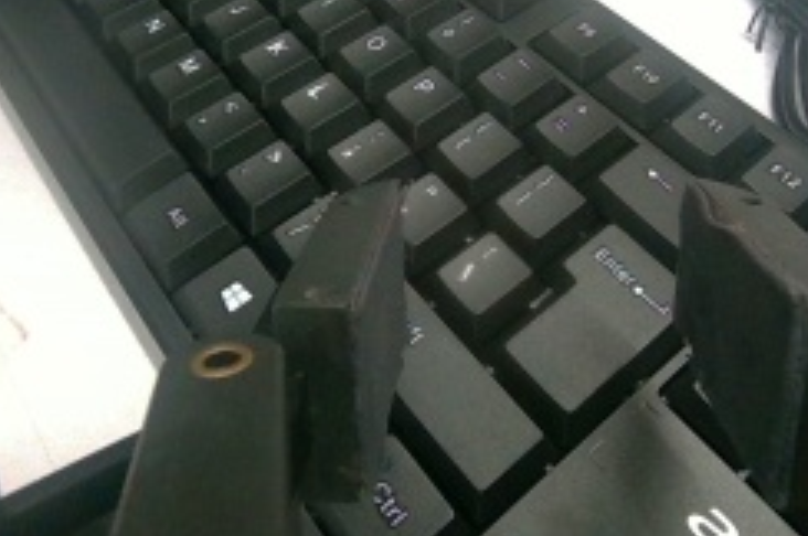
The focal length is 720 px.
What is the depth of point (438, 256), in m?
0.139
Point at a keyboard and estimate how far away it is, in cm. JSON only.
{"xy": [266, 38], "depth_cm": 17.5}
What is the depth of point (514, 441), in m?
0.118
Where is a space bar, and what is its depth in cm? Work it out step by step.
Position in the image: (127, 153)
Endpoints: (33, 83), (94, 43)
Span in the image = √((94 − 33)² + (83 − 43)²) = 73 px
True span ≈ 1.7 cm
Depth = focal length × true span / span in the image = 720 × 1.7 / 73 = 16.8 cm
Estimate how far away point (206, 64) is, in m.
0.169
